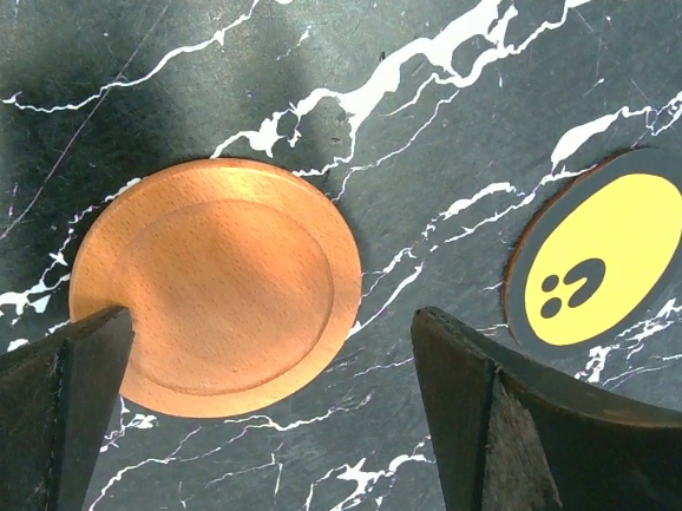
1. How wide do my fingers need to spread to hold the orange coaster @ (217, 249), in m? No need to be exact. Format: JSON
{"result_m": 0.07}
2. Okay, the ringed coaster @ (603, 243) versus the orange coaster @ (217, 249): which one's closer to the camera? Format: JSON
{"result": "orange coaster"}
